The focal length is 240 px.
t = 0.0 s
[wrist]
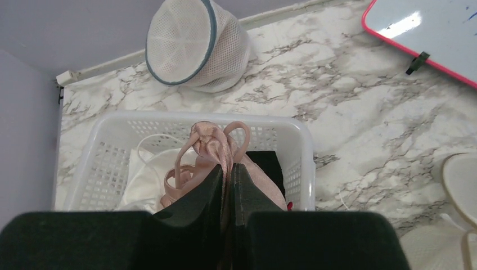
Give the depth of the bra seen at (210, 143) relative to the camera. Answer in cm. 16 centimeters
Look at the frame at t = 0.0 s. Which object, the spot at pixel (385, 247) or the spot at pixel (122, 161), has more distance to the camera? the spot at pixel (122, 161)
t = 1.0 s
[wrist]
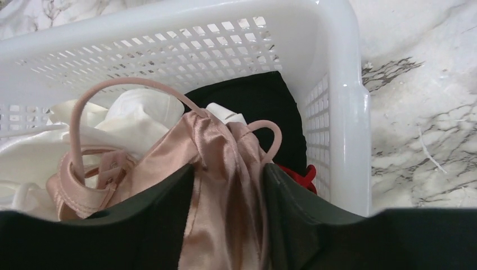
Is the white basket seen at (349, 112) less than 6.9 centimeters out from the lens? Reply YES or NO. NO
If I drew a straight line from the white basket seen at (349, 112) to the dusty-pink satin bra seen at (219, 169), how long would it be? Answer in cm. 7 centimeters
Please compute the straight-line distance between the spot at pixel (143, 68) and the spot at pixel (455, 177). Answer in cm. 27 centimeters
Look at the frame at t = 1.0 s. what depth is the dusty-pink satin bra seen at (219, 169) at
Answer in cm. 13 centimeters
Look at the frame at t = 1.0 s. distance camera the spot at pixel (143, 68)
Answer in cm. 22 centimeters
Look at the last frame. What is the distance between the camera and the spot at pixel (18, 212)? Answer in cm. 3 centimeters
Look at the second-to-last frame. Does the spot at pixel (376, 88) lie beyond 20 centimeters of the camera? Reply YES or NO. YES
